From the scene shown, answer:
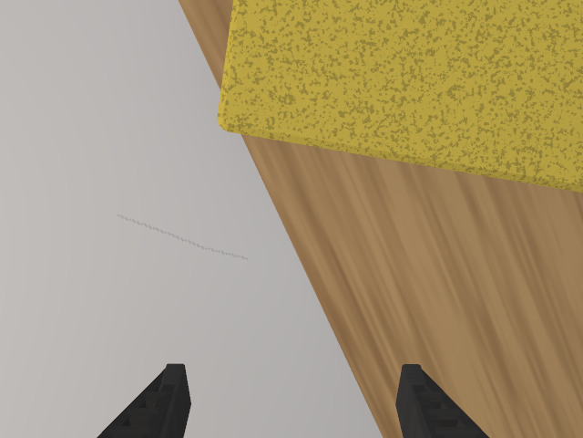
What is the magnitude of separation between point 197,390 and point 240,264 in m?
0.049

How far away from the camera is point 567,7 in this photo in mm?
116

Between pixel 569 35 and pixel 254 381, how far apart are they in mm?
143

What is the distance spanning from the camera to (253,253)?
15.1 cm

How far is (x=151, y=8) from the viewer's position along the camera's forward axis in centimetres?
13.7

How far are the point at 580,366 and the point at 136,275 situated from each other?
0.527 feet

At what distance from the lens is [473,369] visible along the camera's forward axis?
0.159 m

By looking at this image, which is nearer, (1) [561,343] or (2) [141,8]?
(2) [141,8]

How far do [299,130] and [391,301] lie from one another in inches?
2.79

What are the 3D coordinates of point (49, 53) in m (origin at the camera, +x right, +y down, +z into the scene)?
(-0.075, -0.052, 0.139)

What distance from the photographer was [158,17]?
0.138 meters

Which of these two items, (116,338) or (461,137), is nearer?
(461,137)

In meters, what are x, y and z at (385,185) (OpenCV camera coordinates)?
(0.031, -0.011, 0.147)

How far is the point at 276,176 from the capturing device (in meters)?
0.146

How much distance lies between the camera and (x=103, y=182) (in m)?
0.146

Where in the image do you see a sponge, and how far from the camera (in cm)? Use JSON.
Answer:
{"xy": [414, 82], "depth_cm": 11.8}

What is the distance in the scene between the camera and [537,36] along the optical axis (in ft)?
0.383

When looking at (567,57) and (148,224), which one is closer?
(567,57)
